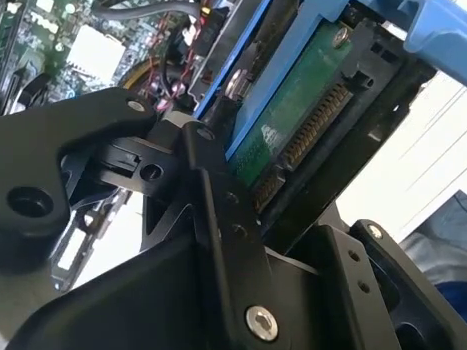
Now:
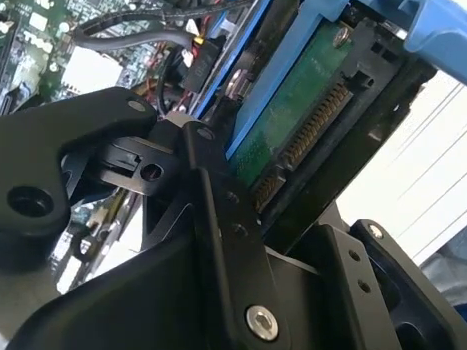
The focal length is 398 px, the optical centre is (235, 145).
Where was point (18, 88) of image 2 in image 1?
[25, 67]
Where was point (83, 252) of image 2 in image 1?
[87, 224]
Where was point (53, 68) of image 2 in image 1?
[59, 48]
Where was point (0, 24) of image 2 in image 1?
[9, 5]
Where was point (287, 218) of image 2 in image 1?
moved
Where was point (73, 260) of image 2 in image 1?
[77, 232]
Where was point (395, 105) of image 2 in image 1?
on the gripper
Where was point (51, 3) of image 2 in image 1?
out of view
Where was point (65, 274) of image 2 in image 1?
[68, 250]
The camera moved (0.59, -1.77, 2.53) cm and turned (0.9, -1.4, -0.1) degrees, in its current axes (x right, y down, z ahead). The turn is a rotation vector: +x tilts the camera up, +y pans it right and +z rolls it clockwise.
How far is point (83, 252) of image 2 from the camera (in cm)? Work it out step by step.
In image 1: (87, 224)
Lens distortion: small
With the camera's turn undone = (87, 224) rotated by (-0.9, 1.4, 0.1) degrees = (97, 230)
Parallax in y = 230 − 252 = -22 px
Pixels from centre = 230 − 145 = 85 px
Depth = (focal length × move down − pixels from centre × move ahead) / parallax = (398 × (-1.77) − 85 × 2.53) / (-22) = (-704.46 − 215.05) / (-22) = -919.51 / (-22) = 41.8 cm
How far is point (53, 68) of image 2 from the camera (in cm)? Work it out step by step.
In image 1: (59, 48)
Lens distortion: small
With the camera's turn undone = (59, 48) rotated by (-0.9, 1.4, 0.1) degrees = (71, 55)
Parallax in x = 71 − 53 = 18 px
Pixels from centre = 71 − 235 = -164 px
Depth = (focal length × move right − pixels from centre × move ahead) / parallax = (398 × 0.59 − (-164) × 2.53) / 18 = (234.82 − (-414.92)) / 18 = 649.74 / 18 = 36.1 cm
